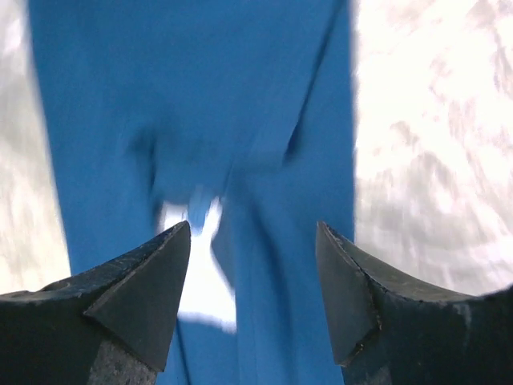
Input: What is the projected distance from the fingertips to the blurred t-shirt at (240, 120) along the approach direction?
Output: roughly 8.5 centimetres
